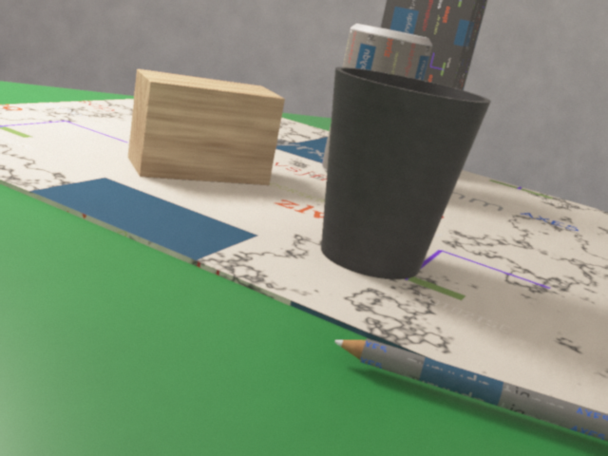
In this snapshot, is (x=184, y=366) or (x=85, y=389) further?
(x=184, y=366)

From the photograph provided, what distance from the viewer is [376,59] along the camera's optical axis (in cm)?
49.8

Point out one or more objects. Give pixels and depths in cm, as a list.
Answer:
- cup (392,168): 32.5 cm
- block (203,129): 44.6 cm

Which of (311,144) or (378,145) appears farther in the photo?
(311,144)

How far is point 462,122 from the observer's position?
320 millimetres

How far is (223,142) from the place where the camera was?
455 millimetres

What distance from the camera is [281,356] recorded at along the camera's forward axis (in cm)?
26.1

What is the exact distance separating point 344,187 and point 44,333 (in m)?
0.164

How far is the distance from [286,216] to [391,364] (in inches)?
7.21

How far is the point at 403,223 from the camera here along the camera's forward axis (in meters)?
0.338

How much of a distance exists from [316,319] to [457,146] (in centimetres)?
11.2

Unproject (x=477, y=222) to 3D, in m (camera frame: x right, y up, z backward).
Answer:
(0.131, 0.004, -0.497)

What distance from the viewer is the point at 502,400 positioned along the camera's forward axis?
247 millimetres

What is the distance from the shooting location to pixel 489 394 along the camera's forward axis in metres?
0.247

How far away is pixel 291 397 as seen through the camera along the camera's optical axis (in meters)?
0.236

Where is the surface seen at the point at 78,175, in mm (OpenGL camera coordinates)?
(-144, 34, -419)

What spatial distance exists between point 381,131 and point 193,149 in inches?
6.74
